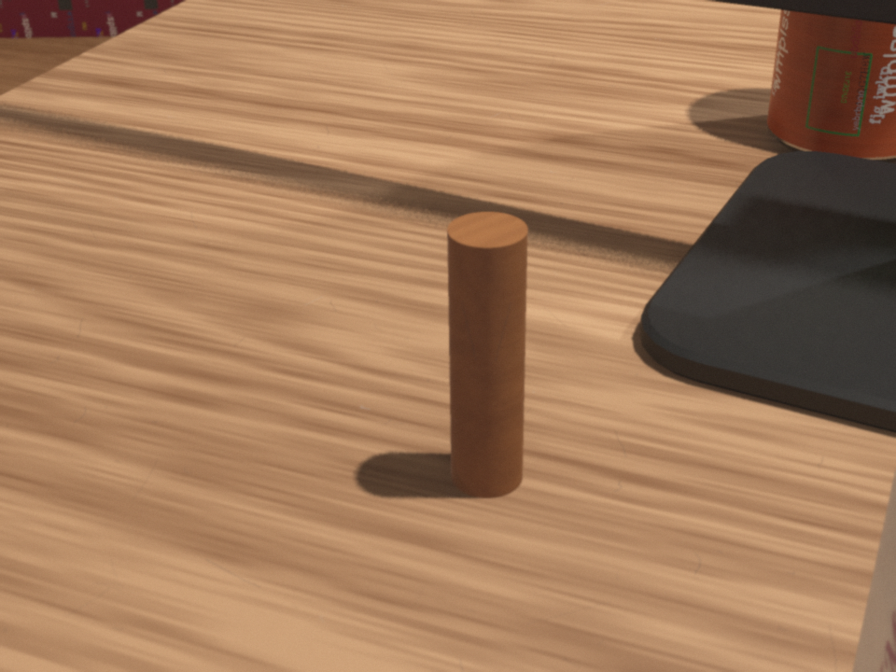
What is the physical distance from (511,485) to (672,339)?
3.11 inches

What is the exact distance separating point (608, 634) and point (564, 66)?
38.5 cm

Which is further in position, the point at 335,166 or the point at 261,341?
the point at 335,166

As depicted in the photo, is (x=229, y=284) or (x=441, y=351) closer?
(x=441, y=351)

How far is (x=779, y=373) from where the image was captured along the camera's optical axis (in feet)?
1.179

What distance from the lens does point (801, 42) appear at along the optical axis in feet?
1.624

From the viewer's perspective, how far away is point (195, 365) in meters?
0.386

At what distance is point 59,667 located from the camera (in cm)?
27.9

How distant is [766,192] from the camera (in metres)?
0.464

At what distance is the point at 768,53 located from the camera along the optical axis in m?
0.627

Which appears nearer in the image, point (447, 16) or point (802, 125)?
point (802, 125)

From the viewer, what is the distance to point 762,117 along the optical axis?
55.5 cm

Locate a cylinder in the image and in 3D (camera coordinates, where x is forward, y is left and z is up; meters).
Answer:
(487, 351), at (0.305, -0.010, -0.004)

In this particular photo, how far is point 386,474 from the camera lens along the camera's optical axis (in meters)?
0.338

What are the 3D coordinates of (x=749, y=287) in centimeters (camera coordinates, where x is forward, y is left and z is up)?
(40.3, -9.7, 1.6)

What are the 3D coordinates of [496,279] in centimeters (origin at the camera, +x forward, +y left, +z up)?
(29.5, -1.1, 1.3)

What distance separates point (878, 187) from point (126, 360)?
27.8 cm

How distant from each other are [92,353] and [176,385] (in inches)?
1.39
